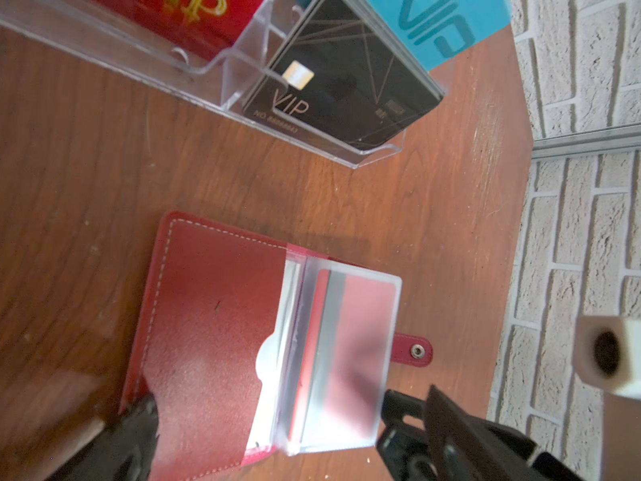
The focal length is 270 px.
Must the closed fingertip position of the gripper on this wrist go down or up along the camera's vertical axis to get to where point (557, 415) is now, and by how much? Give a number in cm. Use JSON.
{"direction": "down", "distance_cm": 24.2}

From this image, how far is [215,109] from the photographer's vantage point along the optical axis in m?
0.109

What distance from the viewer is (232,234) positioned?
0.103 meters

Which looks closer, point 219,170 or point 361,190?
point 219,170

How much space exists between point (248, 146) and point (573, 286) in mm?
698

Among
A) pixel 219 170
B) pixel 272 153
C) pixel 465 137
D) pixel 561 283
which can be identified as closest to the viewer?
pixel 219 170

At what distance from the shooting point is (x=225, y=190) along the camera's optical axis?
0.114m

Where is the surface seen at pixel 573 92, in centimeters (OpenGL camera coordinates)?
(44.7, 24.7, -54.5)

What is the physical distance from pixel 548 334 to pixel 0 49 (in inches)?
30.02

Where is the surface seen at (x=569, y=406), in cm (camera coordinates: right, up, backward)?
(44.1, -27.8, -52.2)

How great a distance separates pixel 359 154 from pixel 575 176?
692 mm

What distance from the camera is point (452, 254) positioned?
33.6cm

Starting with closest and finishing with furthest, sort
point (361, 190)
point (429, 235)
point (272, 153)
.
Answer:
point (272, 153), point (361, 190), point (429, 235)

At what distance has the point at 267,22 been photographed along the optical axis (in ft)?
0.292

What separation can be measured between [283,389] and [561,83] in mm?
678

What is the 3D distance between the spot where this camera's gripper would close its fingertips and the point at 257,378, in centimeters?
3.0

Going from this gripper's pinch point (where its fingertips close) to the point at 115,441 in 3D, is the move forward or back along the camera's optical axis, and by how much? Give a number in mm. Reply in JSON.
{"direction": "back", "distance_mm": 28}

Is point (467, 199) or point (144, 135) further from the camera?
point (467, 199)

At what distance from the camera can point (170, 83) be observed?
0.094m

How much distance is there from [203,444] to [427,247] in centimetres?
24.6

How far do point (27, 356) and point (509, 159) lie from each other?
62.0 centimetres

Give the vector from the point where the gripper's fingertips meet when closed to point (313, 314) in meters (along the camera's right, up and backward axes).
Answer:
(0.007, 0.019, -0.044)

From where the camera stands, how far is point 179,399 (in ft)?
0.305

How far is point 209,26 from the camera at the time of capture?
0.090 meters

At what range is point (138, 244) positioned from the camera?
3.55 inches

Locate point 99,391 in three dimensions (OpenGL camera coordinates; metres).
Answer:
(-0.077, -0.049, -0.083)

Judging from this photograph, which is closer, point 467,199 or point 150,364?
point 150,364
